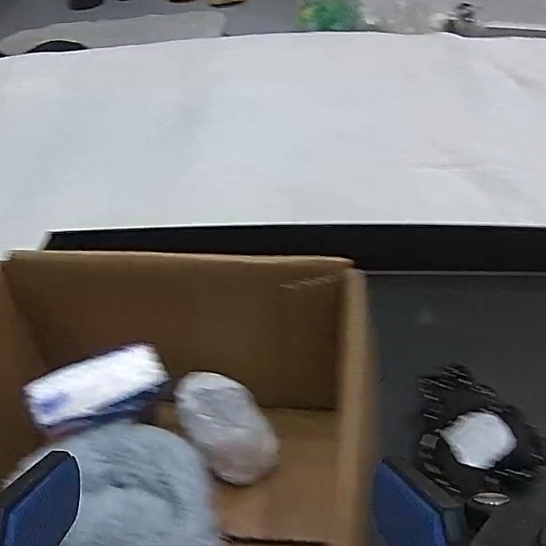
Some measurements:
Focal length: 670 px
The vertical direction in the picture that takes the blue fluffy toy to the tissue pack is up.
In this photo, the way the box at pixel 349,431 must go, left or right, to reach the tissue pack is left.
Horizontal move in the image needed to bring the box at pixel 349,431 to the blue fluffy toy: left.
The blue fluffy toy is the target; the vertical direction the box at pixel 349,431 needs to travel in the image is down.
